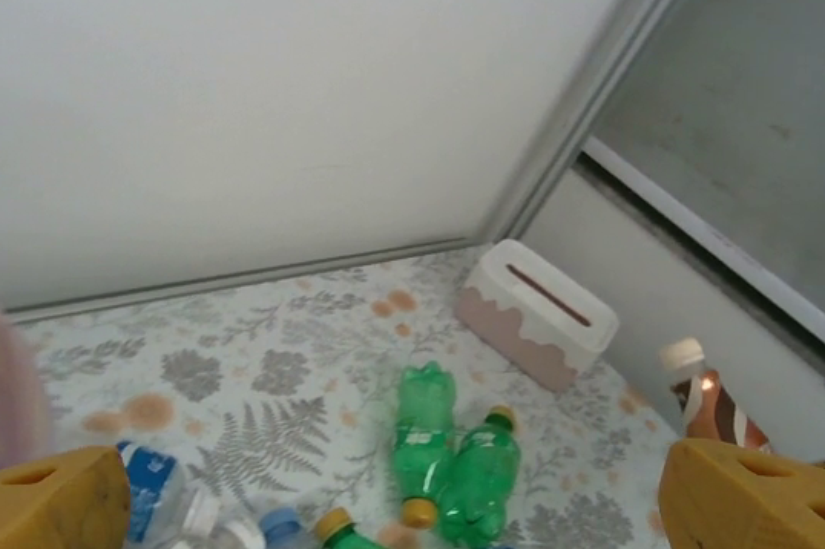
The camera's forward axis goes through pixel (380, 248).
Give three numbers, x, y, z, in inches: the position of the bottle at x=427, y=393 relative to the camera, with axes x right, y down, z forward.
(1.8, 5.7, 23.8)

